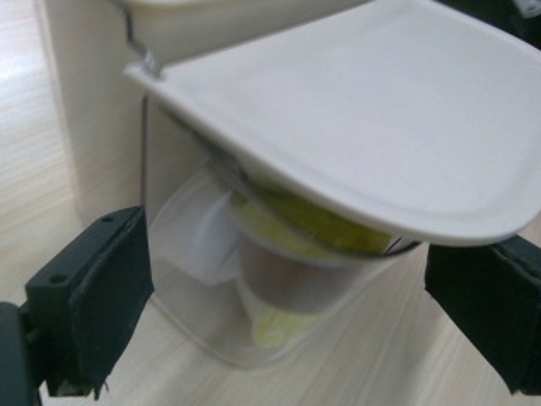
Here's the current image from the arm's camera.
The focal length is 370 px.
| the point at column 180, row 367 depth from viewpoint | 6.4 in |
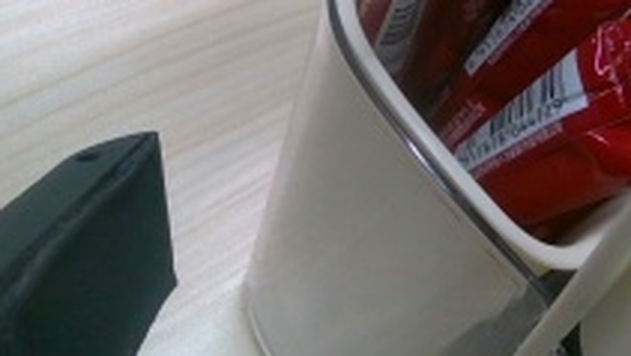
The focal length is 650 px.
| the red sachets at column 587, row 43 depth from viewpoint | 4.0 in |
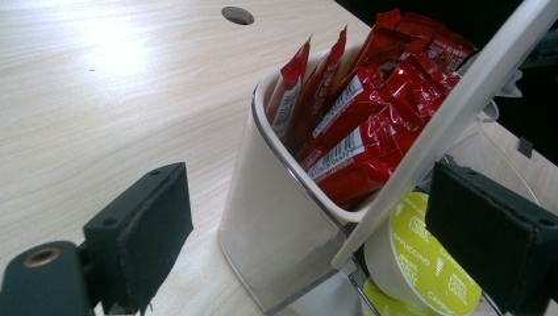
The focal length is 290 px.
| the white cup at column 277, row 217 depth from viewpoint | 4.9 in |
